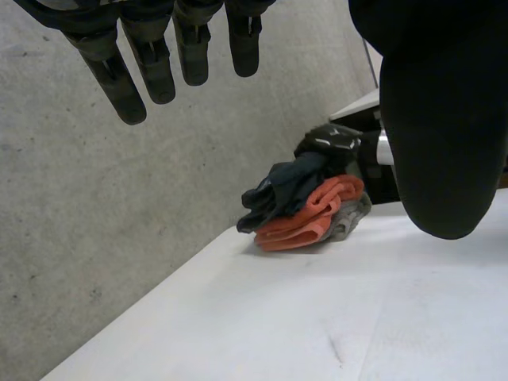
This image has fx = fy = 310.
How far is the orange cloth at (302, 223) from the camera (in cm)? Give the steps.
Physical size ≈ 23.9 cm
Edge pixels: (266, 250), (361, 181)
Size in pixels = √((361 - 266)² + (250 - 181)²) = 117 px
Depth = focal length · physical size / size in pixels = 310 · 23.9 / 117 = 63.3 cm
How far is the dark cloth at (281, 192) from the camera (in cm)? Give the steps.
Physical size ≈ 8.5 cm
Edge pixels: (267, 177), (298, 211)
Size in pixels = √((298 - 267)² + (211 - 177)²) = 46 px
Depth = focal length · physical size / size in pixels = 310 · 8.5 / 46 = 57.3 cm
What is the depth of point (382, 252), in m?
0.508
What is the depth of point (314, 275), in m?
0.523
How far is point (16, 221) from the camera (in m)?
0.560
